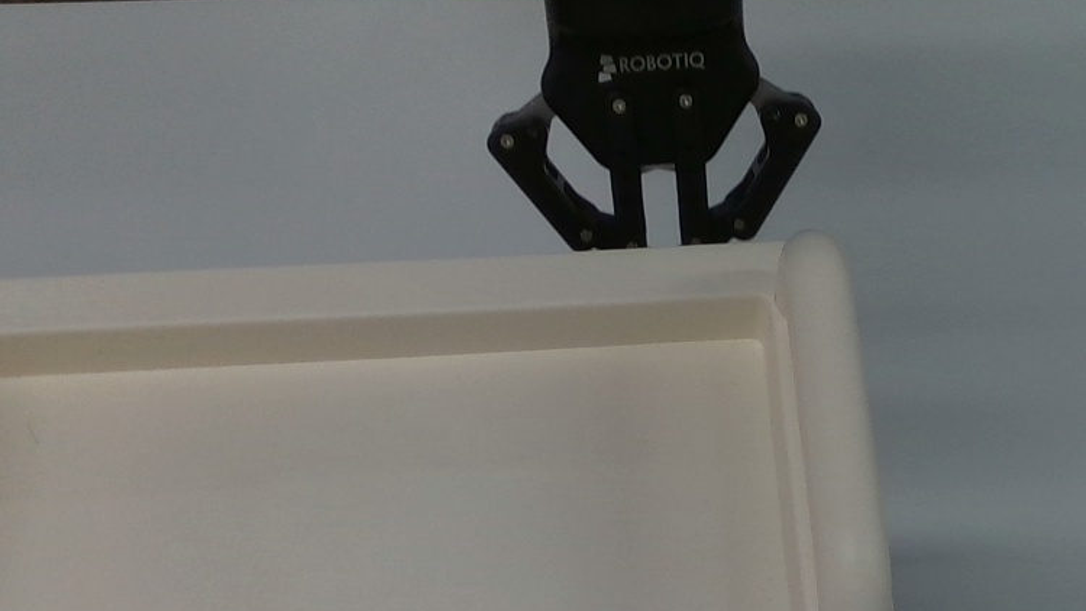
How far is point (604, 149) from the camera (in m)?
0.501
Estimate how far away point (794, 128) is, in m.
0.500
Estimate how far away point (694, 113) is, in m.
0.488
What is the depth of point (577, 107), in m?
0.493
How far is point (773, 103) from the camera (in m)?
0.503
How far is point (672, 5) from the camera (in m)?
0.455
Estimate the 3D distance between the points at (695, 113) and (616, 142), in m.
0.033
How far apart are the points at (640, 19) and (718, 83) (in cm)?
4.7
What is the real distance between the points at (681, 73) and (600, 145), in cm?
4.2
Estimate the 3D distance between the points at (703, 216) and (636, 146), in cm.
3.8
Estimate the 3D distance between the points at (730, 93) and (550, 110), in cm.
7.0
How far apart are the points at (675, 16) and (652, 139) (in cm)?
5.5
